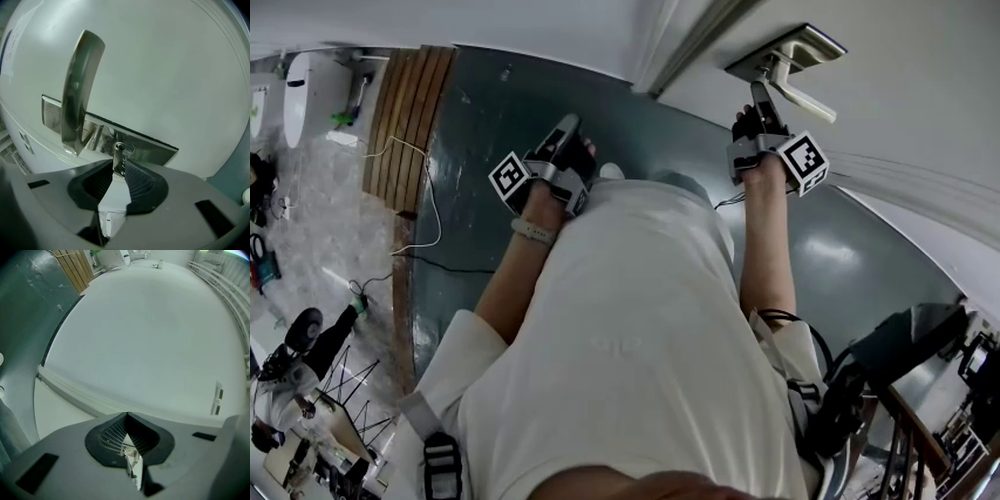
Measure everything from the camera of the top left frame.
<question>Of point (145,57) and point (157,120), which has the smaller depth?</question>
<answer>Of point (145,57) and point (157,120), the camera is closer to point (145,57).</answer>
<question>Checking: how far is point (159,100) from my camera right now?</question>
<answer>Relative to the camera, point (159,100) sits at a depth of 11.3 centimeters.</answer>
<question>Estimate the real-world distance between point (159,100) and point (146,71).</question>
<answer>distance from point (159,100) to point (146,71) is roughly 5.0 centimeters</answer>
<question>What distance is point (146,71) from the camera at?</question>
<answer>Relative to the camera, point (146,71) sits at a depth of 9.5 centimeters.</answer>
